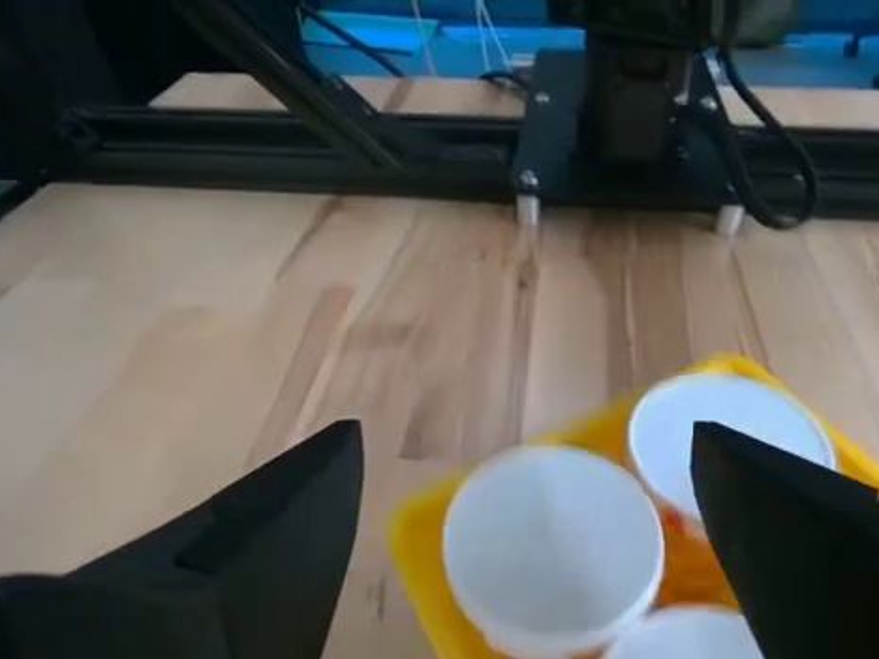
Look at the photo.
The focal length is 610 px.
[request] Would shoving the white cap near (703,397) leftward bring it closer to the middle of the picture?
A) no
B) yes
[reply] B
[request] Seen from the wrist camera, should the robot steer its gripper left or right to retreat from the white cap near (703,397)?
A) right
B) left
[reply] B
